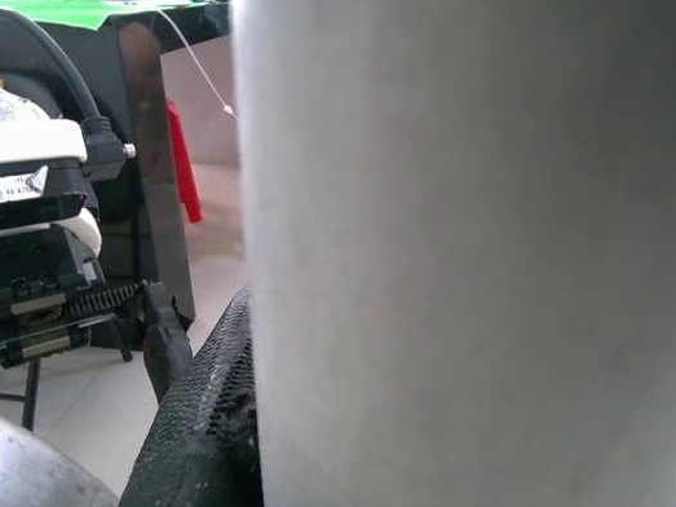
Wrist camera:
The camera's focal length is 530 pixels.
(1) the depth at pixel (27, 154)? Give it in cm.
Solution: Around 17.4 cm
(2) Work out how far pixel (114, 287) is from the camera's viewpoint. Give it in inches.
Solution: Around 8.6 in
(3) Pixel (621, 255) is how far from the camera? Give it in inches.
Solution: Around 1.7 in
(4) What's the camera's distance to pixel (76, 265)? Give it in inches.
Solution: Around 8.0 in
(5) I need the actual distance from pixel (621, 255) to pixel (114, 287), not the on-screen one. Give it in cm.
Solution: Around 21.0 cm
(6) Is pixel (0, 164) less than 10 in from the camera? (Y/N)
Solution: Y
